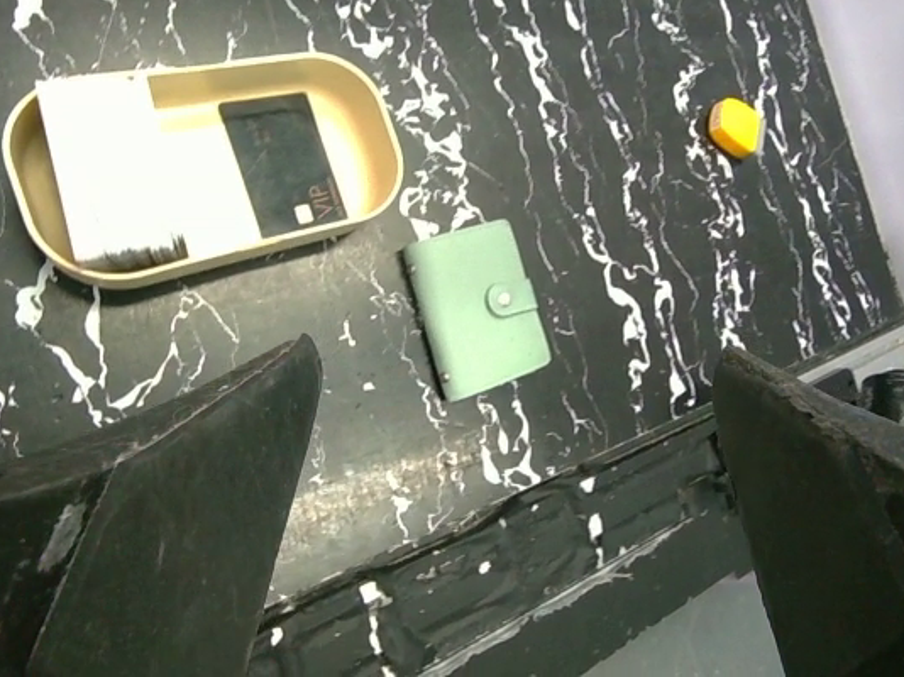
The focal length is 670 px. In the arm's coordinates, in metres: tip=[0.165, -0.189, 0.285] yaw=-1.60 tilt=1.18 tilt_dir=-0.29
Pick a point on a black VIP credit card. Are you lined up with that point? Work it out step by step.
Black VIP credit card: pixel (271, 131)
Spot straight below the gripper: (268, 403)
Gap right in the picture ≈ -0.013 m
Gap up in the picture ≈ 0.160 m
Picture right, in the arm's axes = (cos(yaw), sin(yaw)) = (cos(-1.60), sin(-1.60)) = (-0.029, -1.000)
Picture up, in the arm's axes = (-sin(yaw), cos(yaw)) = (1.000, -0.029)
Move = gap right × picture right + gap up × picture up = -0.013 × (-0.029, -1.000) + 0.160 × (1.000, -0.029) = (0.160, 0.008) m
Goal = tip + move = (0.165, -0.189) + (0.160, 0.008) = (0.325, -0.181) m
Distance to move = √(0.160² + 0.008²) = 0.160 m
Lined up (within 0.02 m)? 0.160 ≥ 0.02, so no
